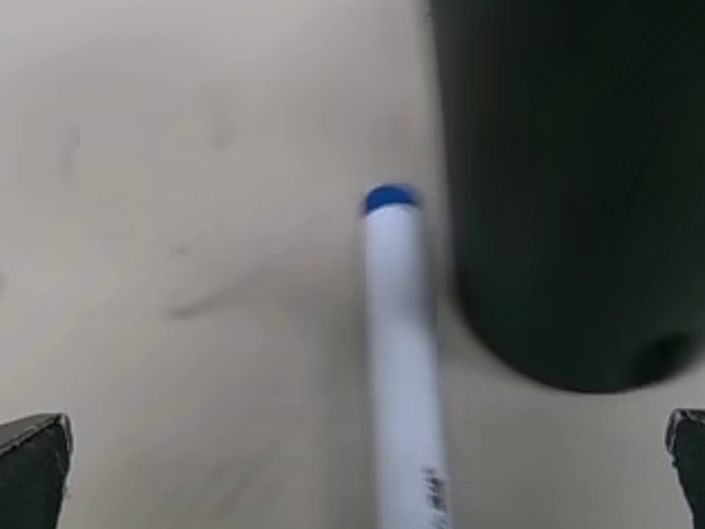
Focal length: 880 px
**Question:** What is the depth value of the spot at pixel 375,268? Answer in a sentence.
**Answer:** The spot at pixel 375,268 has a depth from the camera of 7.5 inches.

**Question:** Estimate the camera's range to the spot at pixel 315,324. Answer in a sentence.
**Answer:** The camera is separated from the spot at pixel 315,324 by 7.9 inches.

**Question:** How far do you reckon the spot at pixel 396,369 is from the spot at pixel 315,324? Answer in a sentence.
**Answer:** The spot at pixel 315,324 lies at a distance from the spot at pixel 396,369 of about 1.2 inches.

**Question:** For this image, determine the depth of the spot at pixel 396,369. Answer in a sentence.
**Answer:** Along the camera's viewing axis, the spot at pixel 396,369 is 7.0 inches out.

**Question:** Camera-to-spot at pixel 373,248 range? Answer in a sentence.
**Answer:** The camera is separated from the spot at pixel 373,248 by 7.6 inches.

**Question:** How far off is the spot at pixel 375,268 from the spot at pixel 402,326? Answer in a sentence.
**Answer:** The spot at pixel 375,268 lies at a distance from the spot at pixel 402,326 of about 0.6 inches.

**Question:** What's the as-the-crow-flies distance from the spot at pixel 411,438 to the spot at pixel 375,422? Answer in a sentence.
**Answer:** The straight-line distance between the spot at pixel 411,438 and the spot at pixel 375,422 is 0.4 inches.

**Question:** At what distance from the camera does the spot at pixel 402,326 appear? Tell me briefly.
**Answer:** The depth of the spot at pixel 402,326 is 7.2 inches.

